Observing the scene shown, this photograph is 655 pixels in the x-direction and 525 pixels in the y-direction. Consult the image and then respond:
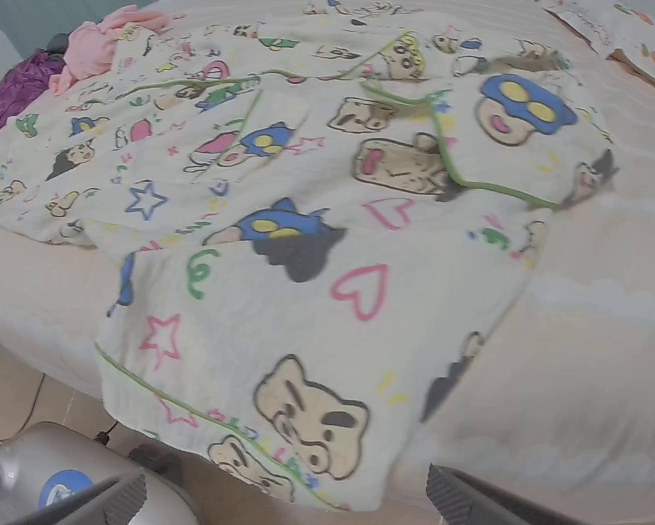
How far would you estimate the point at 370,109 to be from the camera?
0.190m

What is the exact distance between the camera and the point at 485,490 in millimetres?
63

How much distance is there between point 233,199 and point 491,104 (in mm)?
133

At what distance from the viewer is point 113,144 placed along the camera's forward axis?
20.3 cm

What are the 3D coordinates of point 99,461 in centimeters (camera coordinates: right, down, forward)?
(-25.7, 21.6, 22.7)

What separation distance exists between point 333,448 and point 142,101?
31.8cm

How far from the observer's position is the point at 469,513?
6.0cm

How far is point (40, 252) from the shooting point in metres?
0.150

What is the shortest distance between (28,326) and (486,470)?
27.6cm

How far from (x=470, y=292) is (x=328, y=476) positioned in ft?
0.272

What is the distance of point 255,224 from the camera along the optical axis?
135 mm

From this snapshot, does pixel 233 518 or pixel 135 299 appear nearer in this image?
pixel 135 299

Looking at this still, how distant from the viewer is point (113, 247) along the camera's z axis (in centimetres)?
14.1

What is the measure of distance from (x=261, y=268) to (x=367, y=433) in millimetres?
73

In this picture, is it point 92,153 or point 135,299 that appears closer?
point 135,299

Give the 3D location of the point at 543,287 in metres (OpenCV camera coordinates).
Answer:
(0.096, 0.007, 0.120)

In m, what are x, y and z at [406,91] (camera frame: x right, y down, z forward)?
(0.060, -0.126, 0.212)

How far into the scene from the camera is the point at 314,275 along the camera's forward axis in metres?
0.113

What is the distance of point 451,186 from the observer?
0.130 meters

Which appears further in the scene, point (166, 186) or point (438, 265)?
point (166, 186)

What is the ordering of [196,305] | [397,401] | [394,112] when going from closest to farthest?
[397,401], [196,305], [394,112]

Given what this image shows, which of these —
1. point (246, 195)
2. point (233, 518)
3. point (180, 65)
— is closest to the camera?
point (246, 195)

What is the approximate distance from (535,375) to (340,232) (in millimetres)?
96
